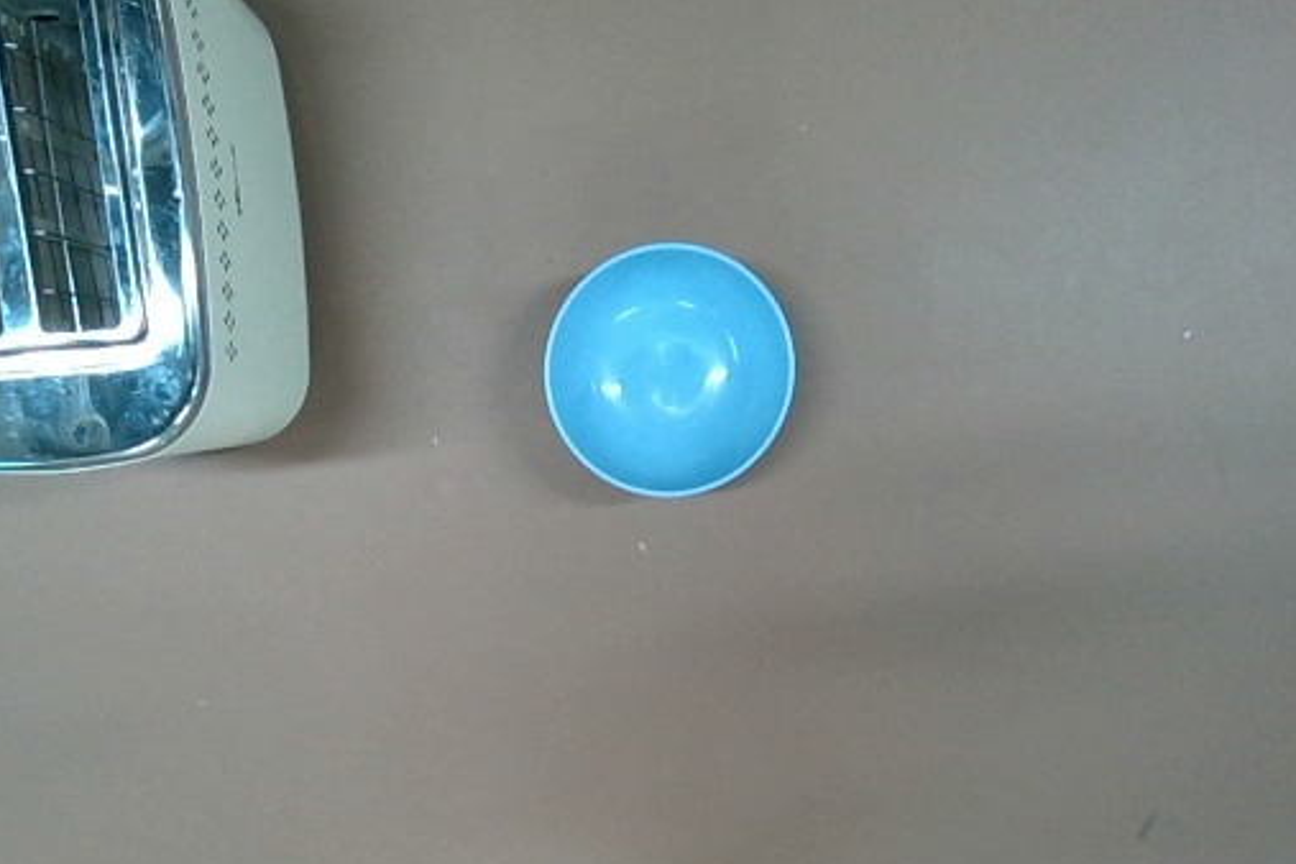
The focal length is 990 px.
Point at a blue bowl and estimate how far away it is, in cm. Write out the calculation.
Pixel: (668, 346)
Endpoints: (669, 244), (669, 494)
Size in pixels = 494 - 244 = 250 px
True size ≈ 13.6 cm
Distance = focal length * true size / size in pixels = 990 * 13.6 / 250 = 53.9 cm
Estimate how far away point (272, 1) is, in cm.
55.5
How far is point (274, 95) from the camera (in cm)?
52.4
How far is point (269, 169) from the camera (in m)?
0.504
